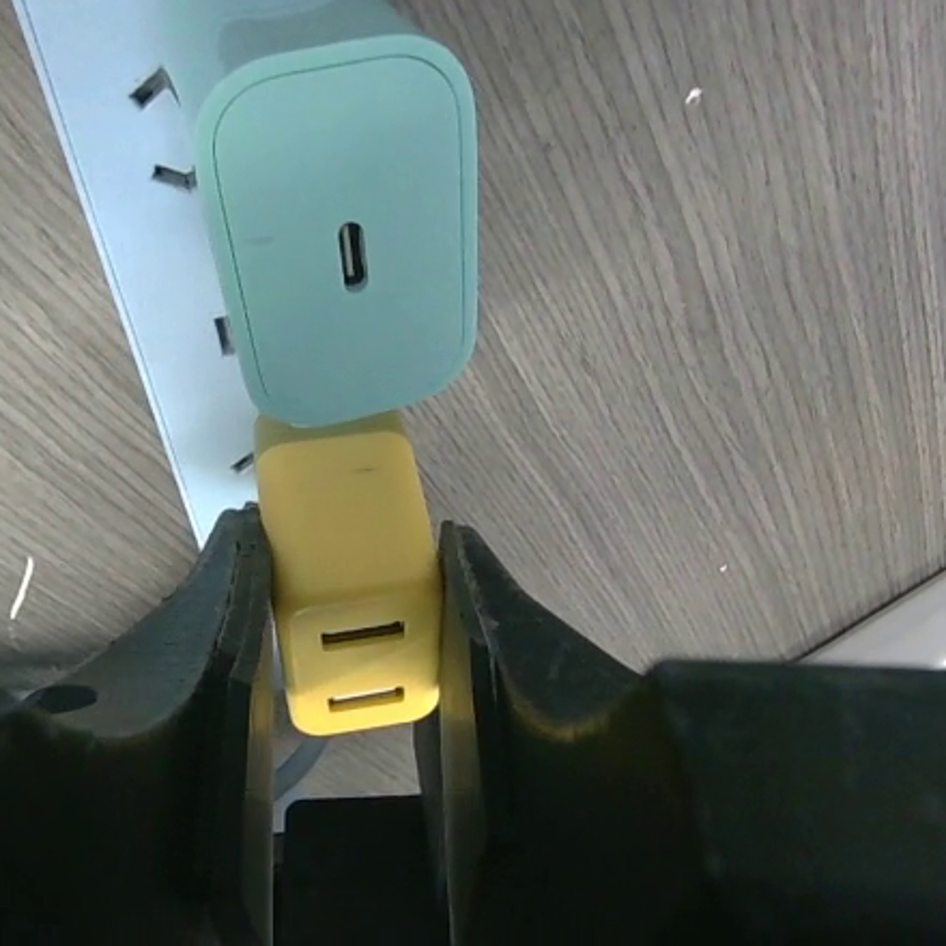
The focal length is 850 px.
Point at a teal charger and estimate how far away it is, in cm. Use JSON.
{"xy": [327, 112], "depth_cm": 8.6}
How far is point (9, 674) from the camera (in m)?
0.229
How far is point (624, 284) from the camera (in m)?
0.184
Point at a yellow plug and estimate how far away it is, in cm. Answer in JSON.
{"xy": [342, 504], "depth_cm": 12.8}
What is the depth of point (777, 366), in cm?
21.1
